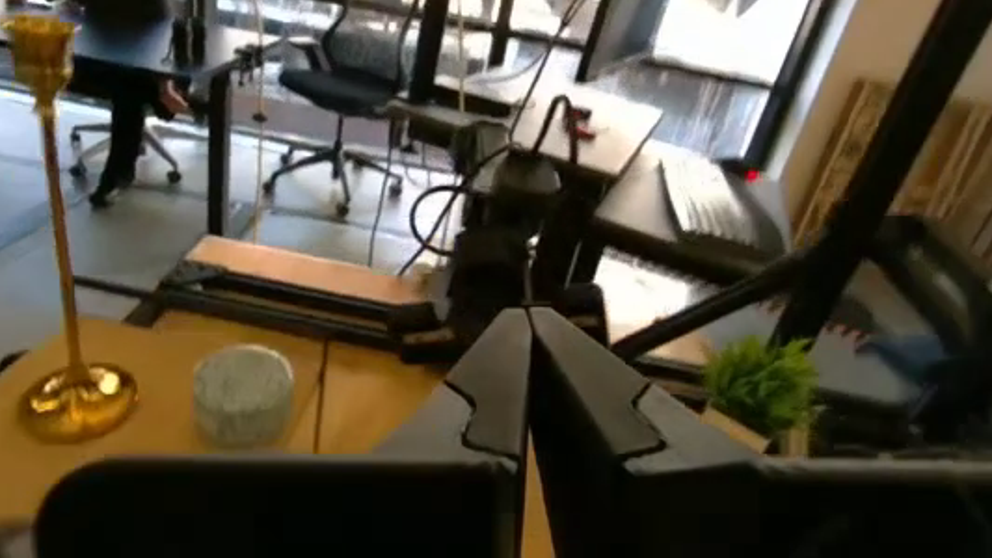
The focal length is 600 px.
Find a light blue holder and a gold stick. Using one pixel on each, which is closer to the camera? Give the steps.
Light blue holder: pixel (242, 395), depth: about 37.3 cm
Gold stick: pixel (58, 224), depth: about 33.4 cm
Depths: 33.4 < 37.3
Closer to the camera: gold stick
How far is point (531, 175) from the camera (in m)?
0.560
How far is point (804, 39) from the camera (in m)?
3.214
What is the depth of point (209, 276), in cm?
75.9
